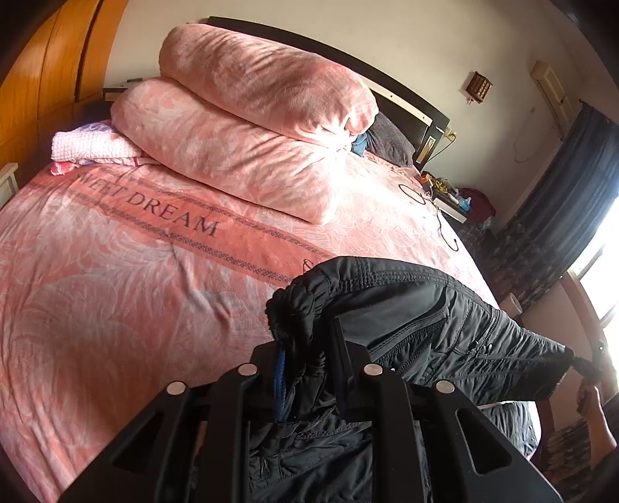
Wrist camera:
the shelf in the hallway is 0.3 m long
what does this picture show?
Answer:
a bedroom where a black padded piece of clothing is being held up over a bed with a pink cover.
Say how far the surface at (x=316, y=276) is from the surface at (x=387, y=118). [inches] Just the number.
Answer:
67.7
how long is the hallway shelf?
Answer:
0.3 m
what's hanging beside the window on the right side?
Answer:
a dark curtain
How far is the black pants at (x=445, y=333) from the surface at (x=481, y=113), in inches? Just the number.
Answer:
91.1
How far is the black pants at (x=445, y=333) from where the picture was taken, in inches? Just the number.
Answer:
6.2
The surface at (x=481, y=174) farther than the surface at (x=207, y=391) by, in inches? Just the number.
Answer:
68.1
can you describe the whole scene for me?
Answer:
it's a bedroom with a large bed covered in a pink patterned sheet, with thick pink bedding piled near the headboard. a black padded garment is held up in front by dark gripper jaws, and part of a person's hand shows at the right edge. daylight comes in through a window on the right.
